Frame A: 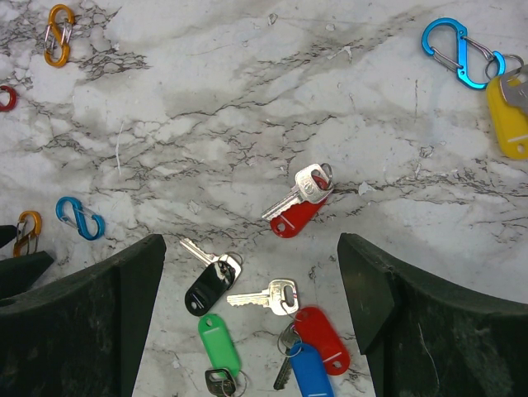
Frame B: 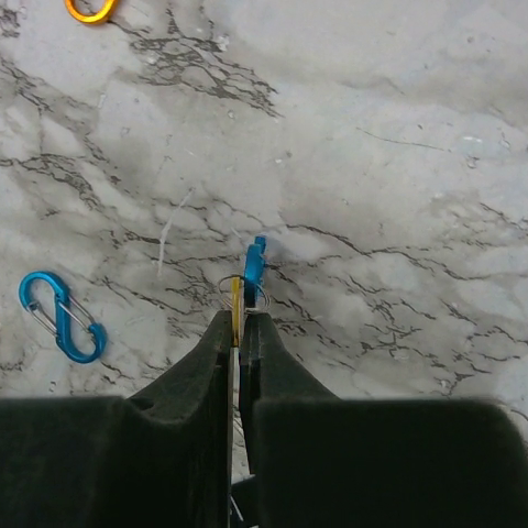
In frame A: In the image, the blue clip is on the left.
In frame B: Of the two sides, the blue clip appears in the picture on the left.
